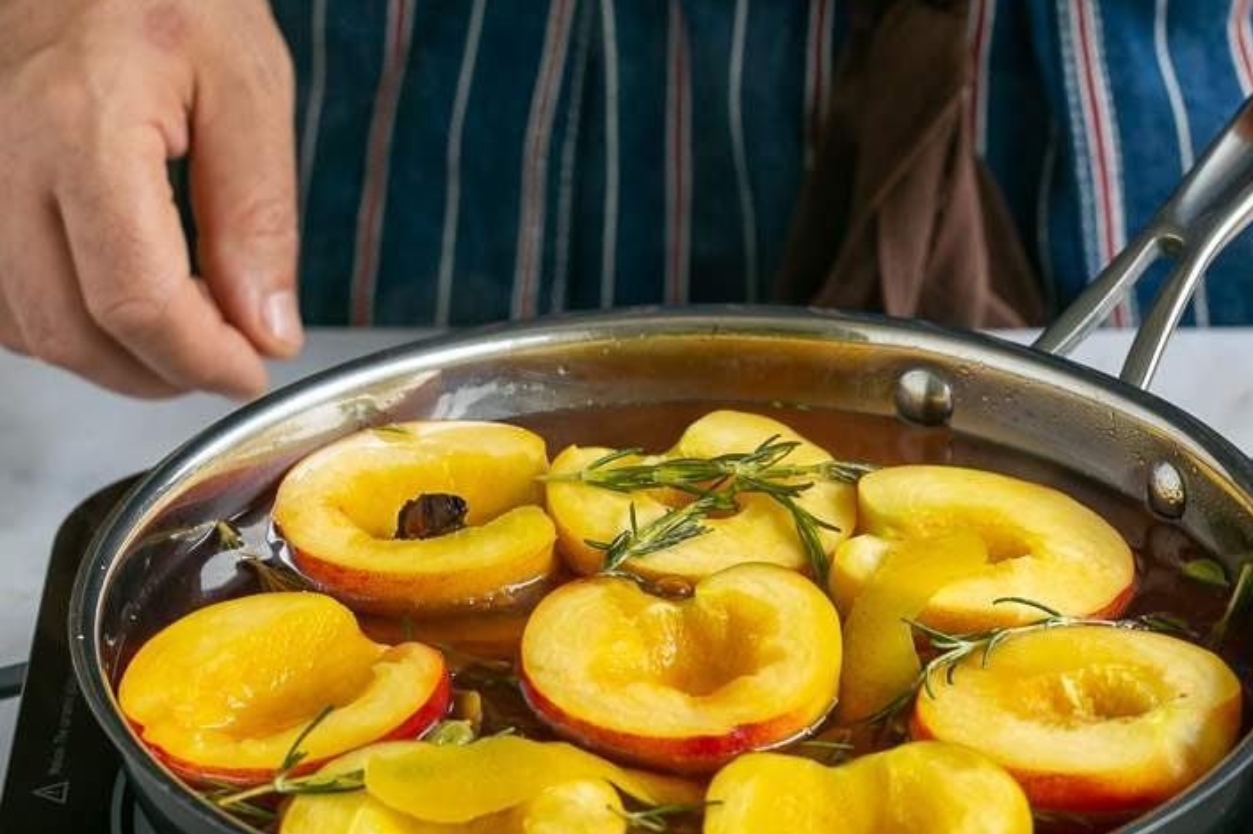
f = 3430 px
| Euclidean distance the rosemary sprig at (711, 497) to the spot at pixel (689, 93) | 0.378 m |
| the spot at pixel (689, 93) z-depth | 1.165 m |
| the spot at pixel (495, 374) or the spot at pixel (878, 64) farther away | the spot at pixel (878, 64) |
